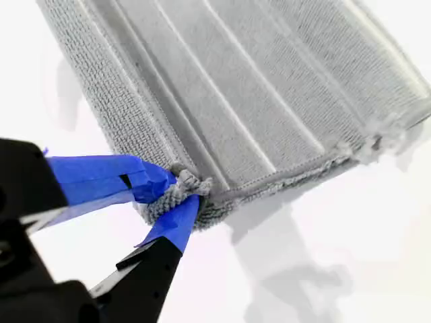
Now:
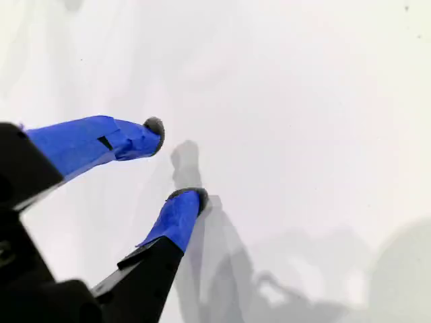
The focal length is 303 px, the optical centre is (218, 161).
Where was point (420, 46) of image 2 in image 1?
out of view
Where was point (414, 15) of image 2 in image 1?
out of view
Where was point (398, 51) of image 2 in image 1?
out of view
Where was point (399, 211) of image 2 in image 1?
out of view
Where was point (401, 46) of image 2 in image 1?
out of view
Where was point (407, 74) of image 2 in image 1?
out of view
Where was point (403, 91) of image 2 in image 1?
out of view
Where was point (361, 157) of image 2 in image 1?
out of view
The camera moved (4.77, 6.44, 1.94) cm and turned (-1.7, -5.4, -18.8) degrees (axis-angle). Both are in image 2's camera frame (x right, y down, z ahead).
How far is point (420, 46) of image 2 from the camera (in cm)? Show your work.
In image 1: out of view, so can't triangulate
Estimated depth ≈ 10.1 cm
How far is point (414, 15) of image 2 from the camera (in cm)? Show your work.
In image 1: out of view, so can't triangulate
Estimated depth ≈ 10.2 cm
